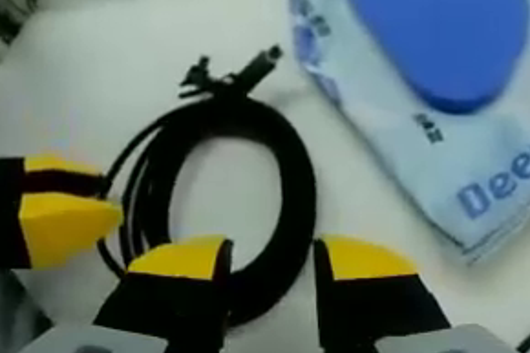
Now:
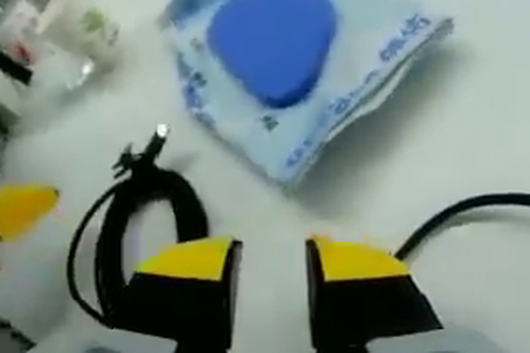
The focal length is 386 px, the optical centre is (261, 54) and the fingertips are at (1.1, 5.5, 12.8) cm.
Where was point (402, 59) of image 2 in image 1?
out of view
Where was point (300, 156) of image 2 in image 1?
[486, 207]
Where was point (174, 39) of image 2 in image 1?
out of view
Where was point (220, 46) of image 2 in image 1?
out of view
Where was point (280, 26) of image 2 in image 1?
[456, 1]
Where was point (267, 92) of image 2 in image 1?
[428, 85]
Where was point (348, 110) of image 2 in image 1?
out of view
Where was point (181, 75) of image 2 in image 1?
[295, 9]
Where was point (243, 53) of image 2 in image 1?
[396, 16]
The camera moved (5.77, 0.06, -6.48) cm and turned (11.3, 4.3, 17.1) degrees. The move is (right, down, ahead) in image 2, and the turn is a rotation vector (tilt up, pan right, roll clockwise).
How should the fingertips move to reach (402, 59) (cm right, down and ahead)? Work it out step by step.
In image 1: out of view, so can't triangulate
Depth by eye ≈ 15.1 cm
Right of the camera ≈ 5.8 cm
Down from the camera ≈ 0.2 cm
From the fingertips = (right, down, depth) - fingertips = (5.8, 0.2, 15.1) - (1.1, 5.5, 12.8) = (4.7, -5.3, 2.3) cm
Would closing now pinch that exact spot? no
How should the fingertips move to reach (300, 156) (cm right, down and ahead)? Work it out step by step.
In image 1: (486, 207)
Lens distortion: too large to triangulate
Depth by eye ≈ 15.7 cm
Right of the camera ≈ 1.6 cm
Down from the camera ≈ 4.3 cm
From the fingertips = (right, down, depth) - fingertips = (1.6, 4.3, 15.7) - (1.1, 5.5, 12.8) = (0.5, -1.2, 2.9) cm
Would closing now pinch that exact spot? no
